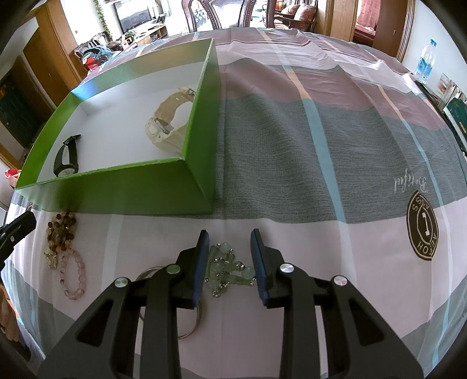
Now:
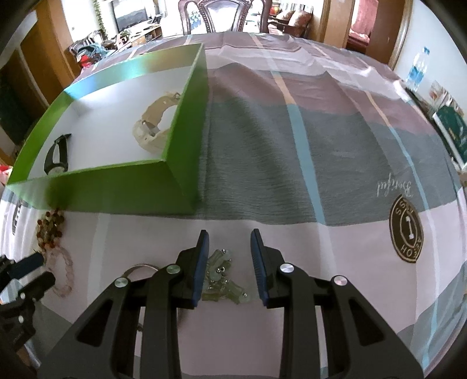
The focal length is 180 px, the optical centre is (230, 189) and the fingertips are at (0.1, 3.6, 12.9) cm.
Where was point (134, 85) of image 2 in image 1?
[144, 83]
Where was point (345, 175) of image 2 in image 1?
[363, 172]
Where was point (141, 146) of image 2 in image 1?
[155, 144]
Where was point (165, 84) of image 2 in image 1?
[176, 81]
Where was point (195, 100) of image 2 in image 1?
[209, 96]
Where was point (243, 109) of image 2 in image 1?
[259, 106]
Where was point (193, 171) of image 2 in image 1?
[210, 169]
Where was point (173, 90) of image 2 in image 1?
[186, 86]
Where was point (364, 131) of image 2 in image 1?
[379, 126]
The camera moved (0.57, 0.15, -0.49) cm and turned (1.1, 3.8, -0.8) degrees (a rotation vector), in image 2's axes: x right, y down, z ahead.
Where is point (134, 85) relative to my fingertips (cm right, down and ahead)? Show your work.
In image 1: (144, 83)
Lens distortion: too large to triangulate
Depth by eye ≈ 22.0 cm
Right of the camera ≈ -15.2 cm
Down from the camera ≈ -16.5 cm
From the fingertips = (right, down, depth) − fingertips = (-15.2, -16.5, 22.0) − (0.1, 3.6, 12.9) = (-15.3, -20.1, 9.1) cm
Would the fingertips close on that exact spot? no
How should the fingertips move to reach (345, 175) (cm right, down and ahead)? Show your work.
In image 1: (363, 172)
Lens distortion: too large to triangulate
Depth by eye ≈ 15.9 cm
Right of the camera ≈ 12.0 cm
Down from the camera ≈ -1.4 cm
From the fingertips = (right, down, depth) − fingertips = (12.0, -1.4, 15.9) − (0.1, 3.6, 12.9) = (11.9, -5.0, 3.0) cm
Would the fingertips close on that exact spot? no
